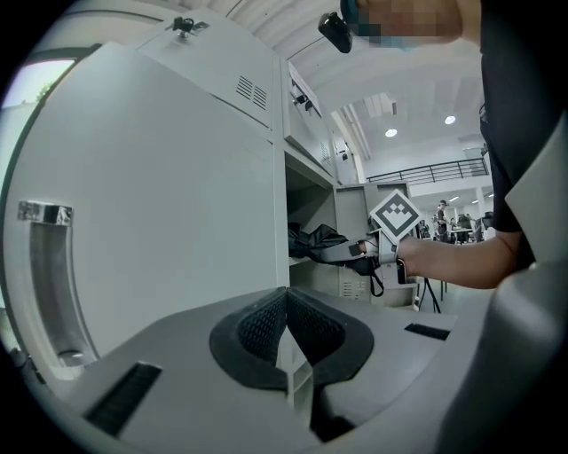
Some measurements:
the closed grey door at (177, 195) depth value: 8.8 cm
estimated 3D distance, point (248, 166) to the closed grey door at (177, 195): 9.8 cm
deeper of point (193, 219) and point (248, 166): point (248, 166)
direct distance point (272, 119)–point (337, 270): 45.6 cm
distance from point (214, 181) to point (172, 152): 4.6 cm
